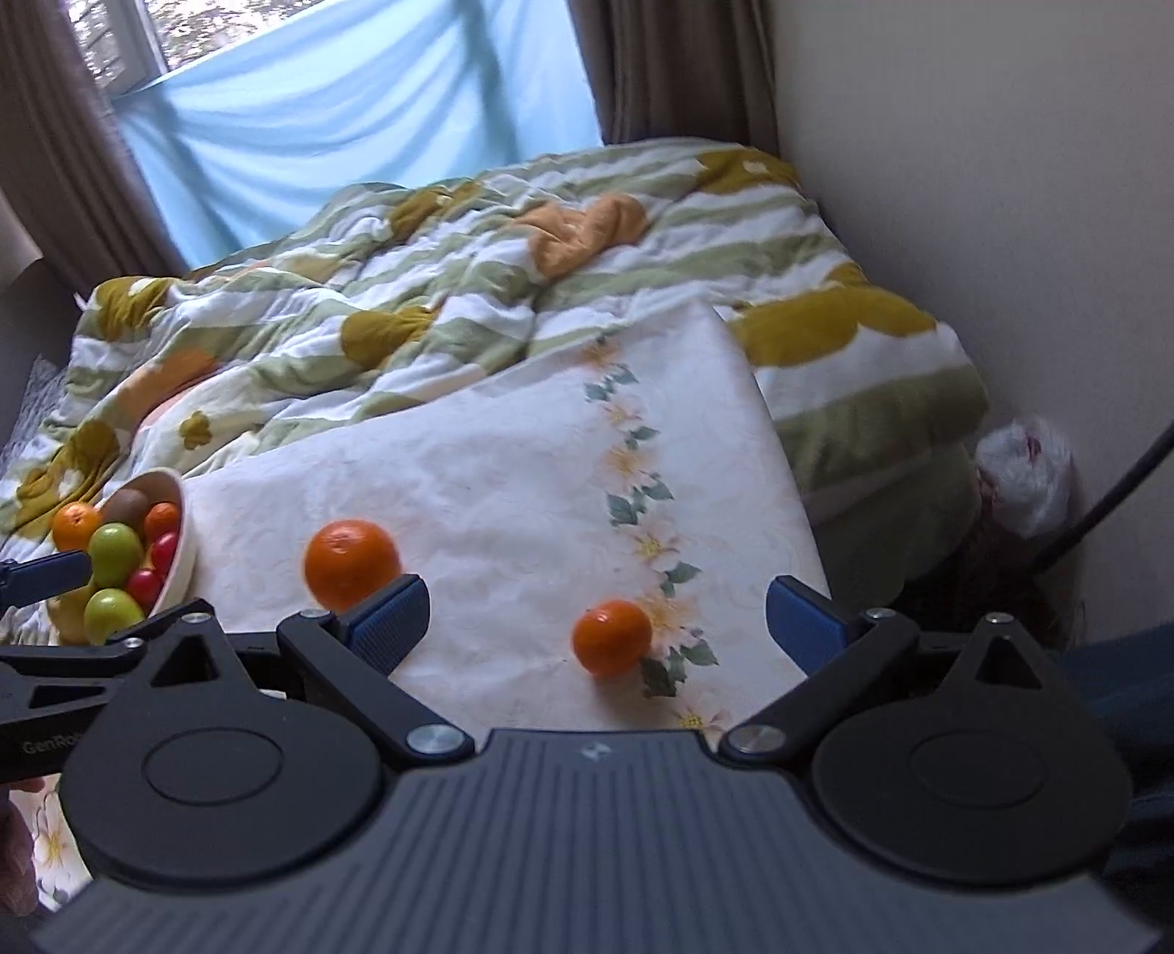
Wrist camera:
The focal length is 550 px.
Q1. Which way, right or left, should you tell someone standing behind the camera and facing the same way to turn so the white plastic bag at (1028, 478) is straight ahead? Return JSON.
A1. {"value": "right"}

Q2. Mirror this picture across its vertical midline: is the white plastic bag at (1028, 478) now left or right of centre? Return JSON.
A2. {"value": "left"}

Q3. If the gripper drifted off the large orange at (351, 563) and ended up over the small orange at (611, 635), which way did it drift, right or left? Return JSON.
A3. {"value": "right"}

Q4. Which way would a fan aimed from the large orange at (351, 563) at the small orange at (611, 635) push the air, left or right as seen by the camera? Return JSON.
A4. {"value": "right"}

